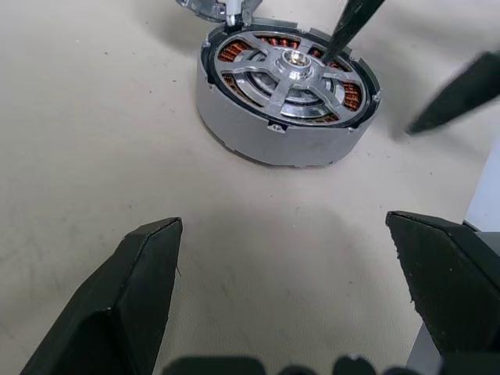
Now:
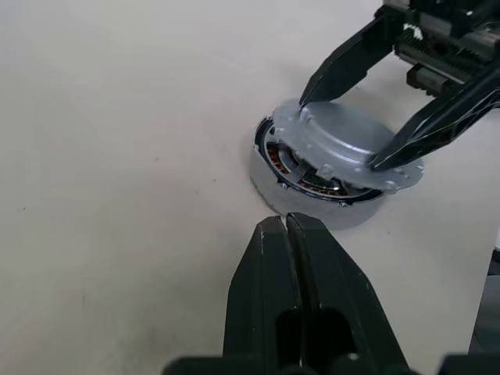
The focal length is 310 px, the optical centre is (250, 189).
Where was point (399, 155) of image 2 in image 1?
moved
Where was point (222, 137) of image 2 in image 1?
hidden
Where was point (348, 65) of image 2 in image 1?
out of view
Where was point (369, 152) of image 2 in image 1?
moved
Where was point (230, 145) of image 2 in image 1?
hidden
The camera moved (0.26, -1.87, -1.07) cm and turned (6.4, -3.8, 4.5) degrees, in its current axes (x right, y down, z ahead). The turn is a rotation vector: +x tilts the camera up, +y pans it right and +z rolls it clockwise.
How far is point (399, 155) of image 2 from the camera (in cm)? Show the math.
Same point in image 1: it moved, so can't triangulate
Depth by eye ≈ 15.1 cm
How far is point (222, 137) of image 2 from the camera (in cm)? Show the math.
Same point in image 1: hidden, so can't triangulate
Depth by eye ≈ 20.8 cm
